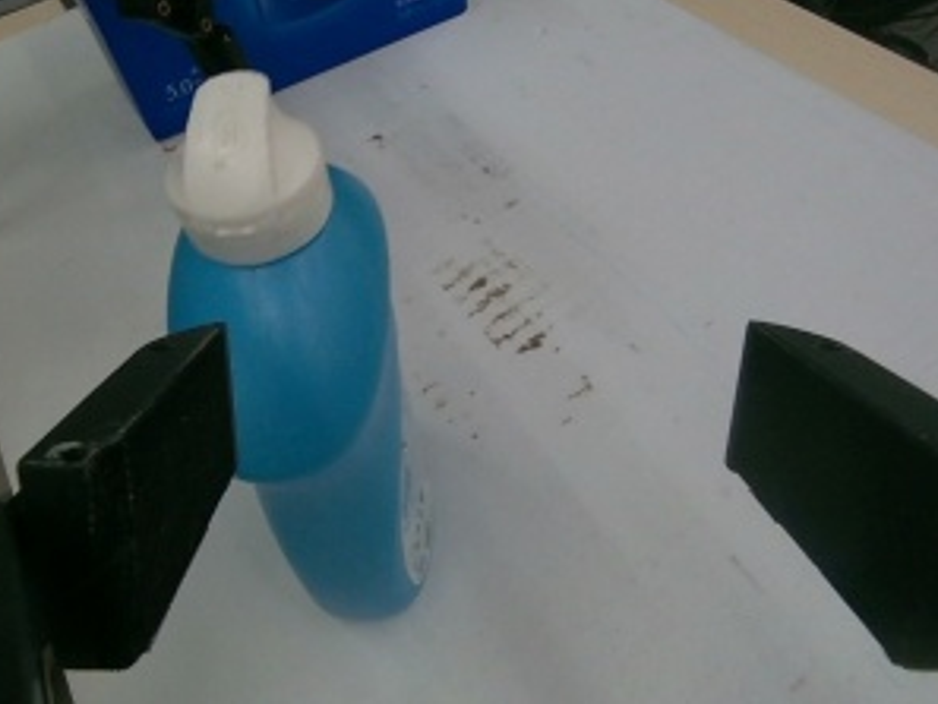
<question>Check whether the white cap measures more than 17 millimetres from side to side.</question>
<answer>Yes</answer>
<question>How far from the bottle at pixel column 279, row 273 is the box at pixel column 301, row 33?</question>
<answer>Around 361 millimetres, point to point.</answer>
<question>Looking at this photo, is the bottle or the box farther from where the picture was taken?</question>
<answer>The box sits farther back.</answer>
